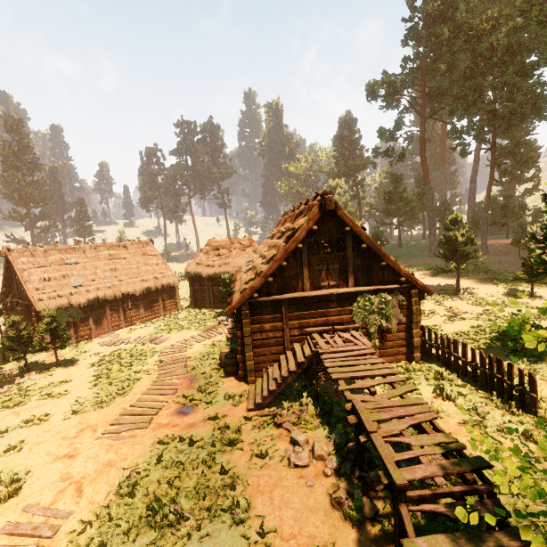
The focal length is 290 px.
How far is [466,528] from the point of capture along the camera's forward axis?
542 cm

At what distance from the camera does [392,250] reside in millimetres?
44656

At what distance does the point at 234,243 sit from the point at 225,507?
21.6 meters

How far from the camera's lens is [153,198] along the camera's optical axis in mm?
72306

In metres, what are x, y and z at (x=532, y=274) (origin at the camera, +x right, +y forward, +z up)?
(11.44, 12.60, -0.05)

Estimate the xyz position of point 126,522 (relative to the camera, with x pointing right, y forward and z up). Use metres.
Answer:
(-3.33, 6.49, -5.62)

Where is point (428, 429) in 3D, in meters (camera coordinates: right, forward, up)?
(3.19, 5.88, -3.20)

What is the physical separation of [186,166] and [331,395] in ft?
250

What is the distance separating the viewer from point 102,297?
24177mm

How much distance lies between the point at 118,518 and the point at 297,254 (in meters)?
10.0

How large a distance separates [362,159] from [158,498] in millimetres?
53562

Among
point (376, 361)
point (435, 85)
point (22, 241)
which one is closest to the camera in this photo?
point (376, 361)

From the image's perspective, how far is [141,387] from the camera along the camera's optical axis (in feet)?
42.8

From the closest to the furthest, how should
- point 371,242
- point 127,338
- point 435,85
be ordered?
1. point 371,242
2. point 127,338
3. point 435,85

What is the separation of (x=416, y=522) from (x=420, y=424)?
173cm

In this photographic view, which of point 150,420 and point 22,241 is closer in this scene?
point 150,420

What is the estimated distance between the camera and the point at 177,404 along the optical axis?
1140 cm

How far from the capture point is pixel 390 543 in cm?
540

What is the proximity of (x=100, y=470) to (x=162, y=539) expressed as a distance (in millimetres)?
3126

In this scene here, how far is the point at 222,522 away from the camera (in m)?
6.30

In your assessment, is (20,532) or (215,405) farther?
(215,405)

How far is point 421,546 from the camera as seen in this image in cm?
409

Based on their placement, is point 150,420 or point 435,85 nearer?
point 150,420
